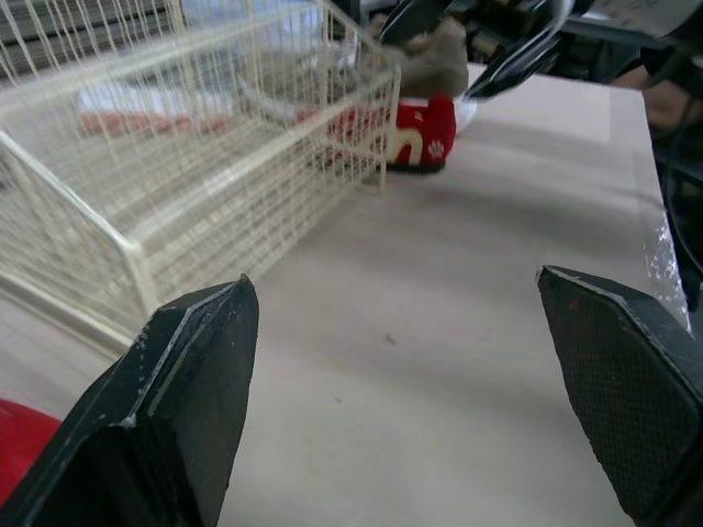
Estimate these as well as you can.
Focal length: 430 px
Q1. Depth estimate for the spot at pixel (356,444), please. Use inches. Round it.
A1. 8 in.

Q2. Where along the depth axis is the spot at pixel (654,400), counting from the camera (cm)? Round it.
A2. 6 cm.

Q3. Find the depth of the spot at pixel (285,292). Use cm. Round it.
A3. 27 cm.

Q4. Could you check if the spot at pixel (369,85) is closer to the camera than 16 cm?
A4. No.

